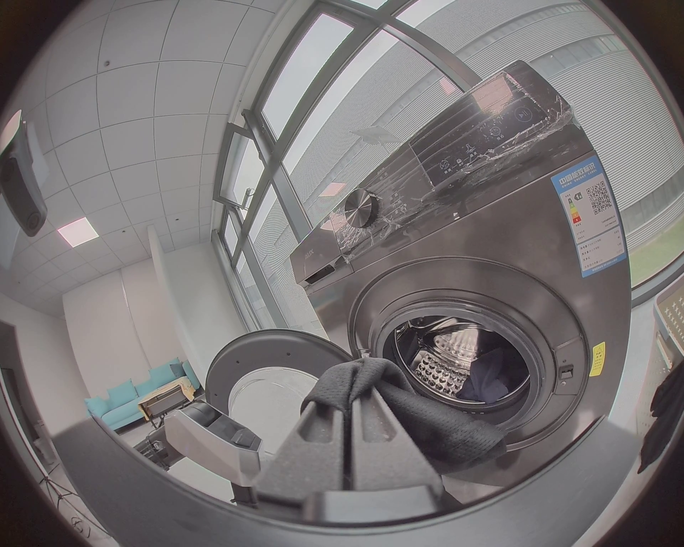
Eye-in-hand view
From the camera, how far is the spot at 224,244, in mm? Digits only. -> 3491
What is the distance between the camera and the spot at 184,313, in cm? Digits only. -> 279.5
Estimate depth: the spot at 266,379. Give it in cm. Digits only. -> 36.1
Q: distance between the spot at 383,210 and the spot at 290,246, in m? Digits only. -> 1.790
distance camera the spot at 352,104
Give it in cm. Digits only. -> 96.8
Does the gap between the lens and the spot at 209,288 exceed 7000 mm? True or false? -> false
